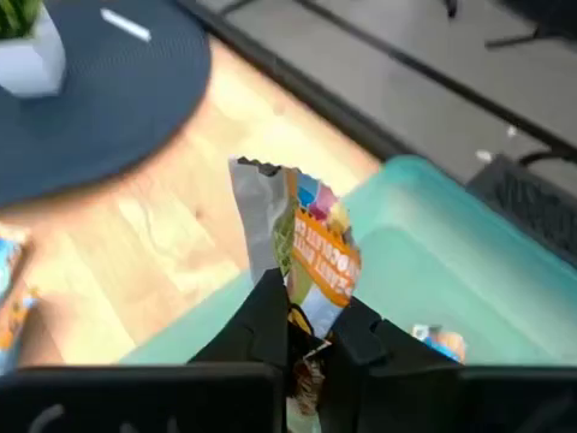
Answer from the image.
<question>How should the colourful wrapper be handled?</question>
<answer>Grip it gently so that it doesn't tear or get crushed.</answer>
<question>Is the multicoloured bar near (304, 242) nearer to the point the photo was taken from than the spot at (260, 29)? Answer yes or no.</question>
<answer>yes</answer>
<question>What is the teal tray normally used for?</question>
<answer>It is used for holding or carrying small items.</answer>
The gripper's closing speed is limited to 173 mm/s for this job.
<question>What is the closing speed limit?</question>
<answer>The closing speed limit is 173 mm/s.</answer>
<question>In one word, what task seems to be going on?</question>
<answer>Sorting</answer>
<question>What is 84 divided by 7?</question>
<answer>It is 12</answer>
